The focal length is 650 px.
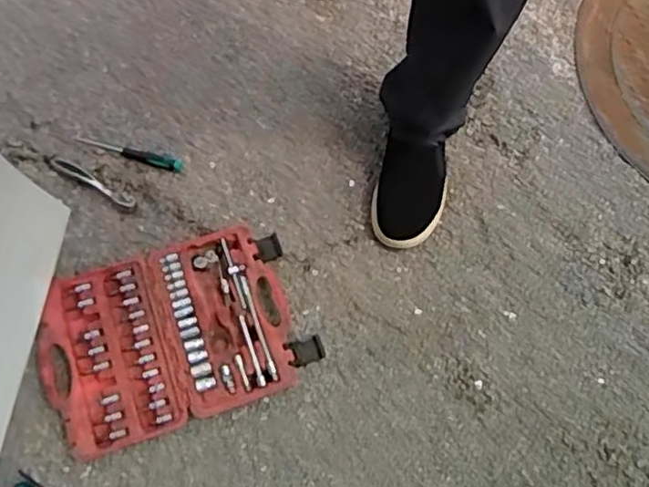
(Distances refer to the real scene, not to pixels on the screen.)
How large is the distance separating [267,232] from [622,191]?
0.584 m

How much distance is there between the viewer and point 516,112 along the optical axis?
1.089m

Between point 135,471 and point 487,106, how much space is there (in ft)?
2.558

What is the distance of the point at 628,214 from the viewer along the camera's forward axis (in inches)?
40.54

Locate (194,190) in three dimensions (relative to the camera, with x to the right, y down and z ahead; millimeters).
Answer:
(-197, -81, 1025)

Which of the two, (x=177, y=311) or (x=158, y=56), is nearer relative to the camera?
(x=177, y=311)

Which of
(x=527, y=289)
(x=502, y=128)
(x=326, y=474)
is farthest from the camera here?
(x=502, y=128)

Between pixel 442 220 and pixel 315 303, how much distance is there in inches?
9.45

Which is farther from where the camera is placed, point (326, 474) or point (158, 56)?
point (158, 56)

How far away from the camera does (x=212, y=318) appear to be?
3.028ft

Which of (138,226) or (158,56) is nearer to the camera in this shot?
(138,226)

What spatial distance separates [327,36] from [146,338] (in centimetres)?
59.6

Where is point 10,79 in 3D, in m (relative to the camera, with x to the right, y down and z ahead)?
(-0.493, -0.258, 1.091)

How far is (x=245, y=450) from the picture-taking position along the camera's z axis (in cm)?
87.4

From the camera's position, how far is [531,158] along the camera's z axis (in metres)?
1.062

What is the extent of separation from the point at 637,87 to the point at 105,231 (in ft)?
3.031

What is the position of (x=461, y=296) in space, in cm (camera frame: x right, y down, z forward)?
(20.7, 8.1, 97.0)

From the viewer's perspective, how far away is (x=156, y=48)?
3.713 feet

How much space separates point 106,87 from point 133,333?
0.424 m

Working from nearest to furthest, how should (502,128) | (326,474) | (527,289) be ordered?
(326,474), (527,289), (502,128)

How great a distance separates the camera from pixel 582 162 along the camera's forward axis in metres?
1.062

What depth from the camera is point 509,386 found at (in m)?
0.919

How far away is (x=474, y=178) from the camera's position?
1048 millimetres
